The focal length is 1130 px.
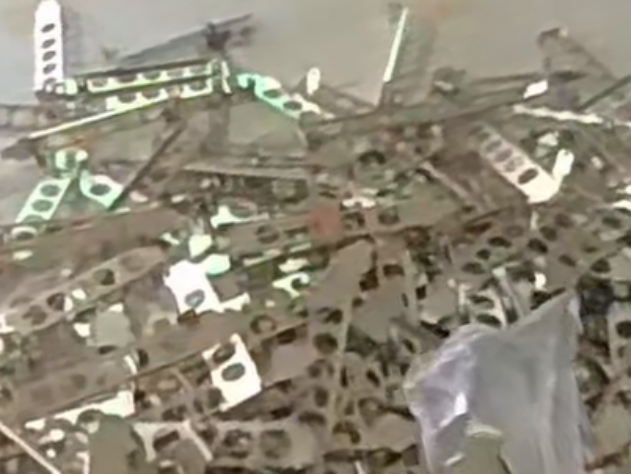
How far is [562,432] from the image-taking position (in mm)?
348

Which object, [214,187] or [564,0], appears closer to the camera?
[214,187]

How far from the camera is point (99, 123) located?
70.3 cm

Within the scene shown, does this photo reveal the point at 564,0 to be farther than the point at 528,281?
Yes

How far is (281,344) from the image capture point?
545 mm

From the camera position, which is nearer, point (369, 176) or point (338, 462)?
point (338, 462)

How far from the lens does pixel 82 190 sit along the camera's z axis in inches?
25.76

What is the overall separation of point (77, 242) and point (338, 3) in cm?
33.6

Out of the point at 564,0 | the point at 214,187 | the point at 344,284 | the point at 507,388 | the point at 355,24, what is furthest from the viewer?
the point at 564,0

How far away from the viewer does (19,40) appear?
0.77 meters

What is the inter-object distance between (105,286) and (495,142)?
10.64 inches

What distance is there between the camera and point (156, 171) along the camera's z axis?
65.3 centimetres

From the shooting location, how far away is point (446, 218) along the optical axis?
64.2 centimetres

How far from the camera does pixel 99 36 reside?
2.611 ft

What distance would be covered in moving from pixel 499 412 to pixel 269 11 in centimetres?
55.2

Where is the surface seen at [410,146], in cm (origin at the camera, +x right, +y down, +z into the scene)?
(6.0, -5.8, 72.7)

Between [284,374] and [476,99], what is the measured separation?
0.31 metres

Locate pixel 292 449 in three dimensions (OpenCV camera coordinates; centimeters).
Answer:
(-1.0, 9.1, 49.7)

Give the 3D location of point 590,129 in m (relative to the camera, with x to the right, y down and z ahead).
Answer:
(0.177, -0.070, 0.741)

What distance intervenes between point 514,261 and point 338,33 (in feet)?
0.90

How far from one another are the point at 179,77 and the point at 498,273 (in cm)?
26.5

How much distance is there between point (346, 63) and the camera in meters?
0.79

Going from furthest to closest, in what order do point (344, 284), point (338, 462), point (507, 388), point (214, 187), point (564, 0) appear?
1. point (564, 0)
2. point (214, 187)
3. point (344, 284)
4. point (338, 462)
5. point (507, 388)
